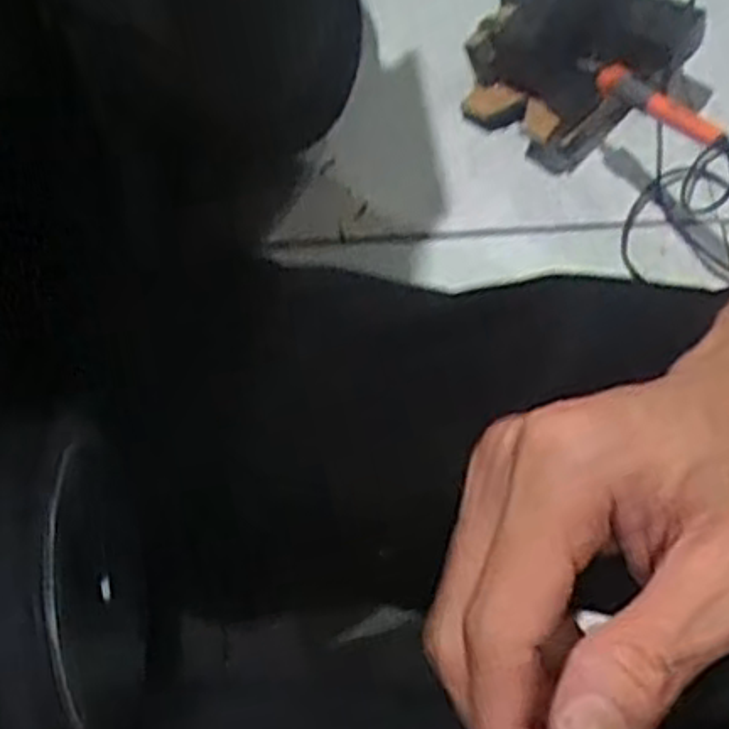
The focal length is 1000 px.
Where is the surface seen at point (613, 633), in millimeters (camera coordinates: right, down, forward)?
(52, 56, 209)

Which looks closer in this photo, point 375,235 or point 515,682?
point 515,682

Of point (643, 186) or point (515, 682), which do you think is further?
point (643, 186)

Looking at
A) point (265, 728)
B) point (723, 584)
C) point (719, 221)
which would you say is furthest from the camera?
point (719, 221)

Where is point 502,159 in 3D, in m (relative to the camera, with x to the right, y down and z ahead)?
(0.116, -0.173, 0.851)

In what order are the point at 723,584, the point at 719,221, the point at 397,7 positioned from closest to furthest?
the point at 723,584 < the point at 719,221 < the point at 397,7

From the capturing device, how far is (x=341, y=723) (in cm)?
35.3

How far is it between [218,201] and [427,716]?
57.5 centimetres

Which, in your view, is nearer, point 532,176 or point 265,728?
point 265,728

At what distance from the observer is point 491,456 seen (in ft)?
0.80

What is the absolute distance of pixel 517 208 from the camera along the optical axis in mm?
832

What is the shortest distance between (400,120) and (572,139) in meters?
0.14

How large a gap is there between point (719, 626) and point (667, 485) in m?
0.03

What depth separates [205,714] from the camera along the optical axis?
0.34m

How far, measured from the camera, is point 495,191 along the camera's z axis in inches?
32.95

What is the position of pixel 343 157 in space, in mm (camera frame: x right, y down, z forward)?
(-18, -171, 831)

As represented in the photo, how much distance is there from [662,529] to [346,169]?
646mm

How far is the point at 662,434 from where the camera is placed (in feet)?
0.73

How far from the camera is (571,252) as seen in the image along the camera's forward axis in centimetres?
81.5

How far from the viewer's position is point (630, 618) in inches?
8.36

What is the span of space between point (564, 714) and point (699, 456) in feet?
0.22

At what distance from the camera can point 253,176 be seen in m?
0.85
